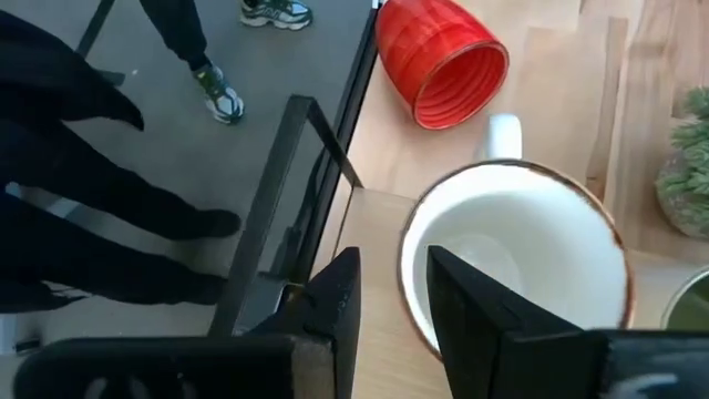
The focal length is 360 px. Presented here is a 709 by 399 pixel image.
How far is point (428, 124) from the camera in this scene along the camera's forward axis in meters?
0.319

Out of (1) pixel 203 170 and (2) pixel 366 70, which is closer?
(2) pixel 366 70

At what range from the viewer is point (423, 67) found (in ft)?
0.876

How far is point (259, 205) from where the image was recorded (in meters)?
0.149

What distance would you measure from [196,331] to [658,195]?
126.7 centimetres

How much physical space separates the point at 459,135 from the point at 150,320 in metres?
1.287

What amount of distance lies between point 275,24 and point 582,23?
137.8 centimetres

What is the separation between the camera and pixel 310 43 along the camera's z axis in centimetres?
143.7

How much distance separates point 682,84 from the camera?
1.037 ft

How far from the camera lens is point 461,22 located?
0.872 ft

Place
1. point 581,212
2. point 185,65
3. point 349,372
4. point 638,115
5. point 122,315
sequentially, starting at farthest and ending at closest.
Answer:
point 185,65 → point 122,315 → point 638,115 → point 581,212 → point 349,372

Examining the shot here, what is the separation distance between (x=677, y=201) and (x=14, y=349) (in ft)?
5.829

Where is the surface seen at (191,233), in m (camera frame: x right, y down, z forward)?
(-0.580, 0.116, 1.216)

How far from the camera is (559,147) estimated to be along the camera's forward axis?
1.040 ft

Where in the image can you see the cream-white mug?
[515, 261]

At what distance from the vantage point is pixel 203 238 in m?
1.259

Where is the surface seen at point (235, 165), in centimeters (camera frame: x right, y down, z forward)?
(-46.5, -12.3, 132.1)

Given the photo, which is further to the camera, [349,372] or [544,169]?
[544,169]
